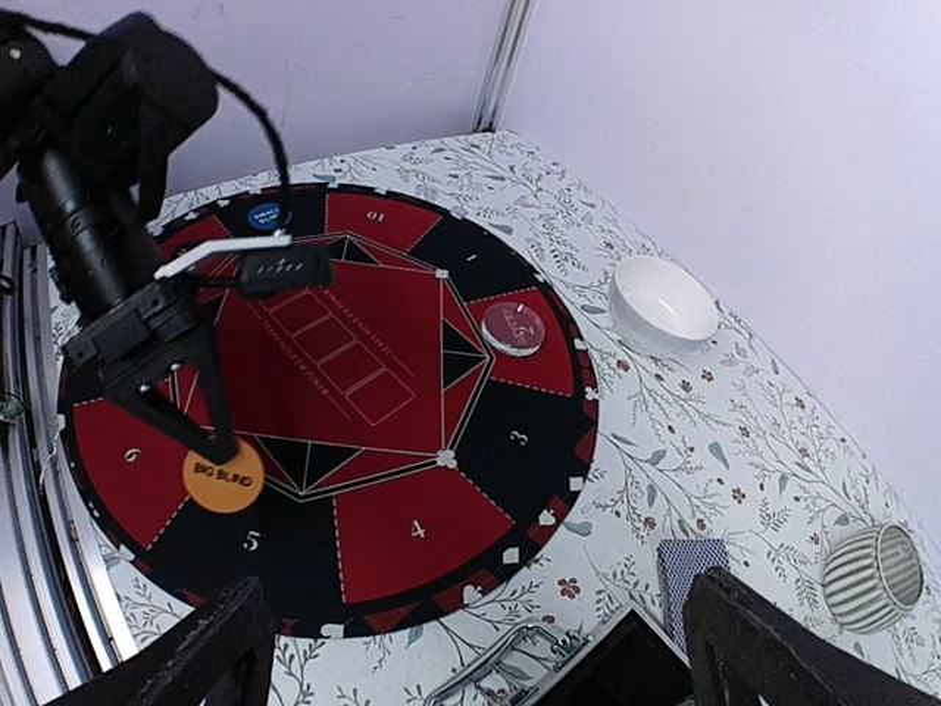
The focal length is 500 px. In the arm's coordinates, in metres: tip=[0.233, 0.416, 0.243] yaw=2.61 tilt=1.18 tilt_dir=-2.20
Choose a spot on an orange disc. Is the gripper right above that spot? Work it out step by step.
Orange disc: at (222, 480)
Going straight down, the gripper lands at: (397, 678)
Gap right in the picture: about -0.110 m
Gap up in the picture: about 0.093 m
Picture right, in the arm's axes = (cos(yaw), sin(yaw)) = (cos(2.61), sin(2.61)) = (-0.862, 0.507)
Picture up, in the arm's axes = (-sin(yaw), cos(yaw)) = (-0.507, -0.862)
Move = gap right * picture right + gap up * picture up = -0.110 * (-0.862, 0.507) + 0.093 * (-0.507, -0.862) = (0.048, -0.136) m
New position = tip + move = (0.233, 0.416) + (0.048, -0.136) = (0.281, 0.280) m
Length of the move = sqrt(0.048^2 + (-0.136)^2) = 0.144 m
Lined up (within 0.02 m)? 0.144 >= 0.02, so no
